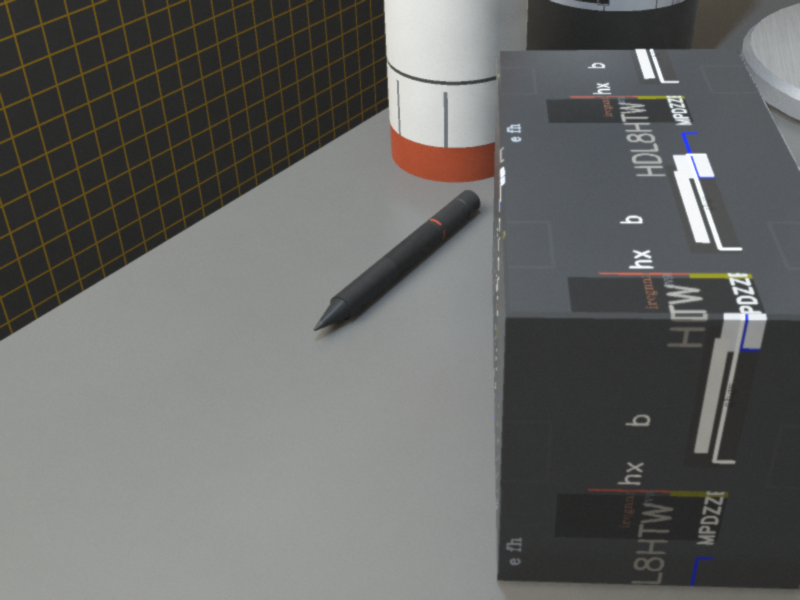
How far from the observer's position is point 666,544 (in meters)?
0.23

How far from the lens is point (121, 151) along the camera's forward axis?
30.98 inches

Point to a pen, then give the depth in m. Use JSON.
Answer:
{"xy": [399, 259], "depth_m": 0.337}

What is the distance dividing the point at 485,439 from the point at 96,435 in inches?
4.26

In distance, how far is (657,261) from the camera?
0.672 feet

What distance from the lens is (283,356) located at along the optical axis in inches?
12.20

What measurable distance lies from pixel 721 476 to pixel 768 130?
89 mm

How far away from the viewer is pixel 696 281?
199 millimetres

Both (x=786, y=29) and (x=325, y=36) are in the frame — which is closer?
(x=786, y=29)

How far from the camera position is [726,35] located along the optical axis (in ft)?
1.64

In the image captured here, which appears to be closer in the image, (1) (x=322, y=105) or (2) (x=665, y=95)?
(2) (x=665, y=95)

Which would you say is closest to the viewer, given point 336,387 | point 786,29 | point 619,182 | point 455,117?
point 619,182

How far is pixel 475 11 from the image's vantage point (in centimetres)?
35.3

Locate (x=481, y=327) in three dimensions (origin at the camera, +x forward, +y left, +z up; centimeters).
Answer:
(31.8, -2.5, -0.9)

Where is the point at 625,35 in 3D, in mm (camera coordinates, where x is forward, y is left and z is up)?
(429, -95, 112)

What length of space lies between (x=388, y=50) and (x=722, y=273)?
213mm

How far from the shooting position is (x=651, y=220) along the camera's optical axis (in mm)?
217

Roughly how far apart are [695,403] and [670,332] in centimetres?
1.9
